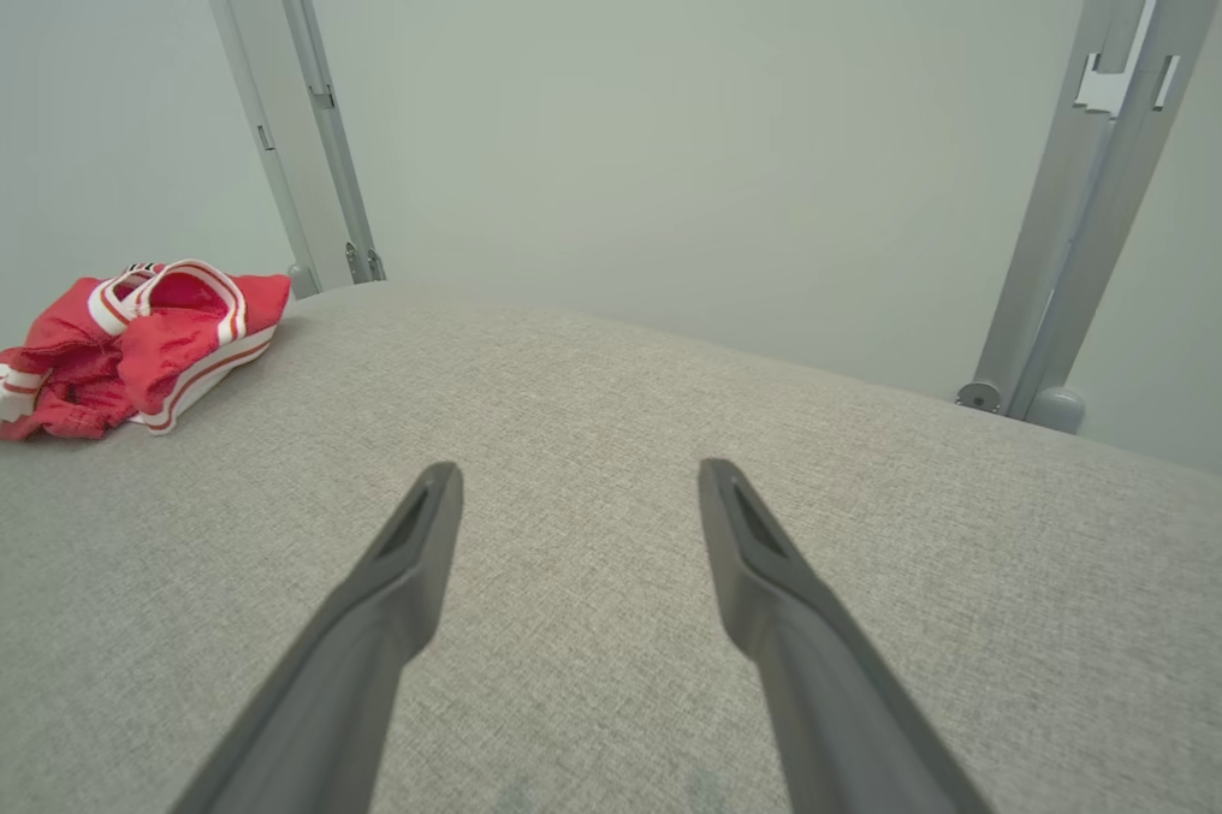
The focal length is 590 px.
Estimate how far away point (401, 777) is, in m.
0.163
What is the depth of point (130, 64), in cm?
76.1
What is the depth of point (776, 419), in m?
0.293
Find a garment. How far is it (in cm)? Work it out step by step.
Location: (113, 349)
Opposite edges: (99, 279), (111, 432)
Size in pixels = √((111 - 99)² + (432 - 279)²) = 153 px
True size ≈ 9.6 cm
Distance = focal length × true size / size in pixels = 590 × 9.6 / 153 = 37.0 cm
